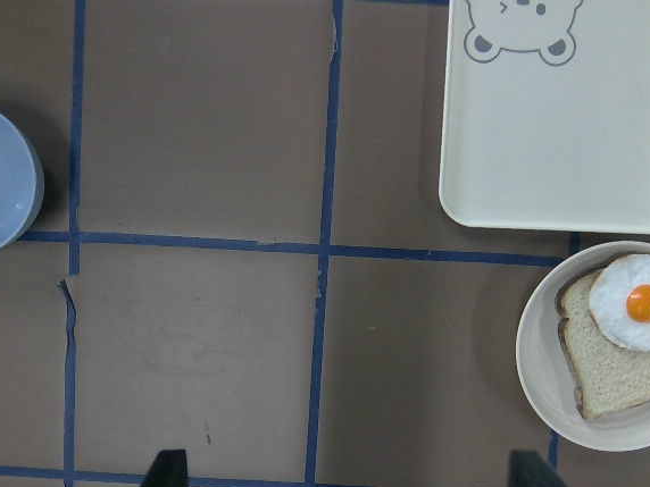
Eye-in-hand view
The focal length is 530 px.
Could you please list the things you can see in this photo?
There is a white tray, a white round dish with a slice of bread and a fried egg, part of a pale blue round object, and blue tape lines on a brown surface, with dark gripper tips at the bottom edge.
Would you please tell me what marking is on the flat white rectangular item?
A winking cartoon animal face
To get my fingers lined up with the plate at (x=539, y=353), which way and how far do I move sideways in centimetres? A rough figure will do. Leave out the unit. Use signs: + is left.
-21
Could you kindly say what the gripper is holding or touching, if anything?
The gripper does not appear to be holding or touching anything.
